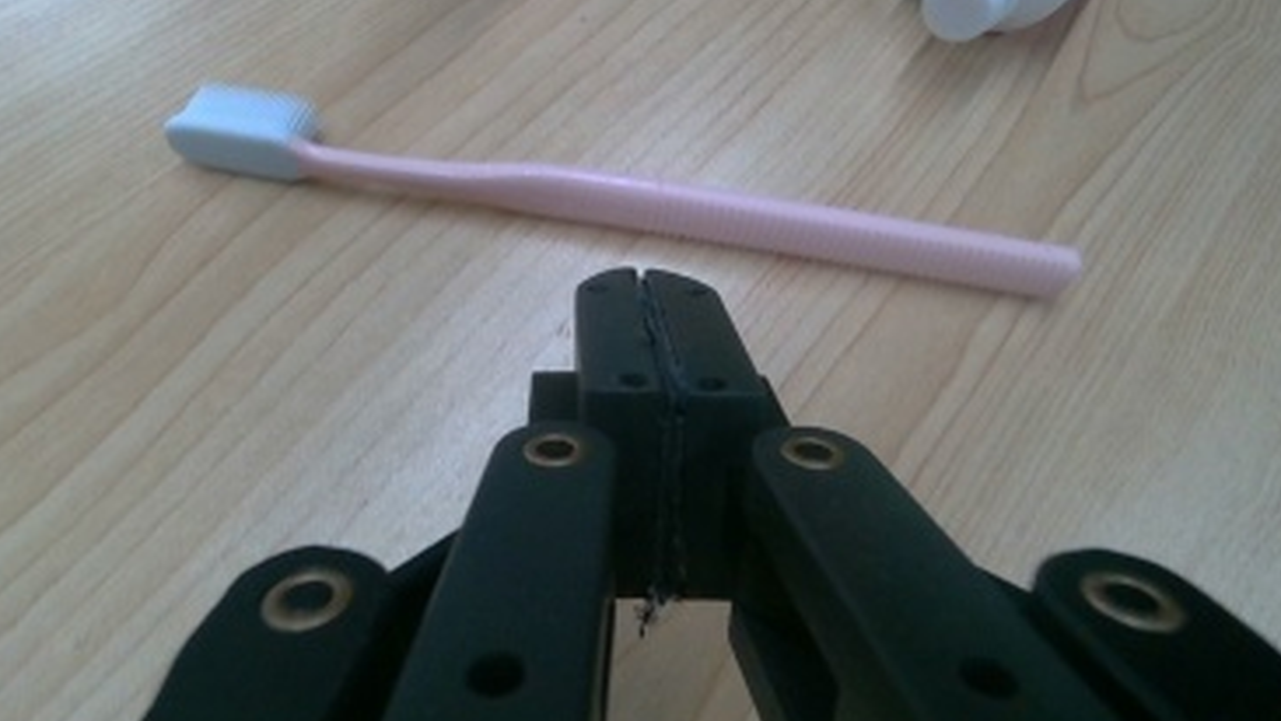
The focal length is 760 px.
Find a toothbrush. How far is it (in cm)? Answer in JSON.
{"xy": [243, 131], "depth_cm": 15.4}
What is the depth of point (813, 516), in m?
0.067
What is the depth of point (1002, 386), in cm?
15.1
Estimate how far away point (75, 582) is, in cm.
12.7
